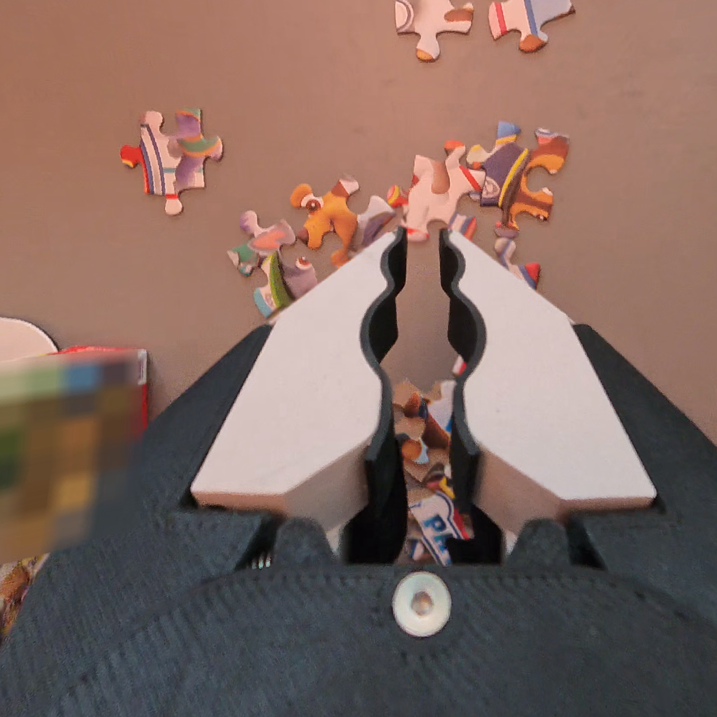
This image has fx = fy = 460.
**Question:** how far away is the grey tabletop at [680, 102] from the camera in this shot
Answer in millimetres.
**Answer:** 166 millimetres

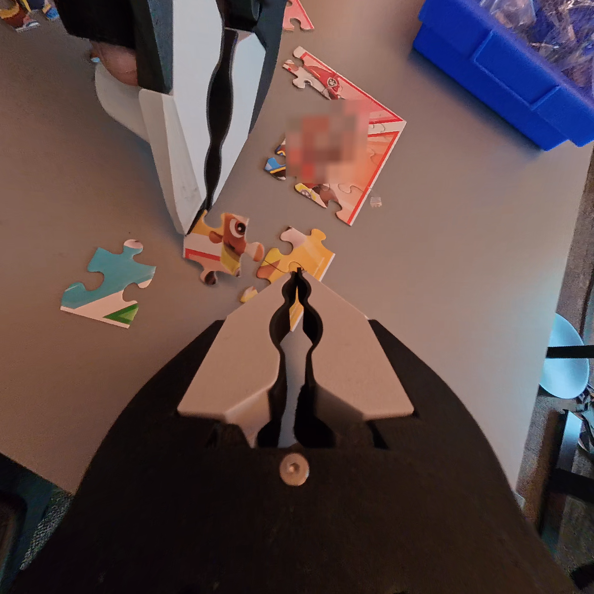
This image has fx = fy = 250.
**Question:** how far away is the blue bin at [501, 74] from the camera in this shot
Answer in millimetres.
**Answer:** 233 millimetres

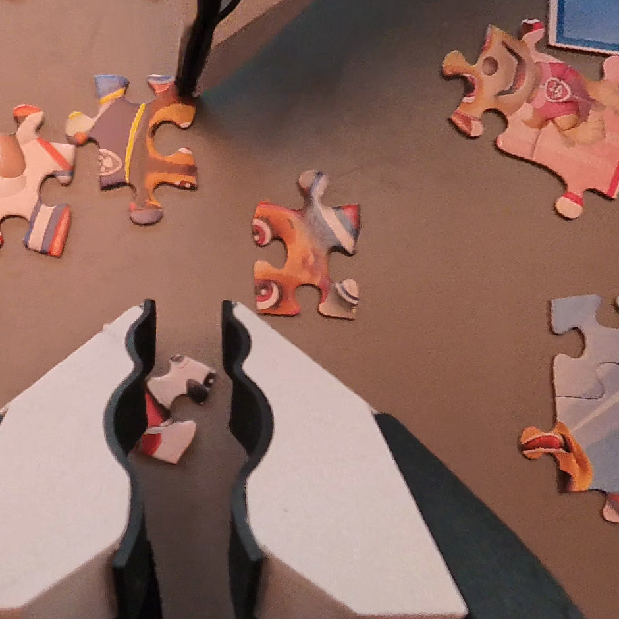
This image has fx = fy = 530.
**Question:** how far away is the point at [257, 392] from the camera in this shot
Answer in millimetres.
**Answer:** 98 millimetres

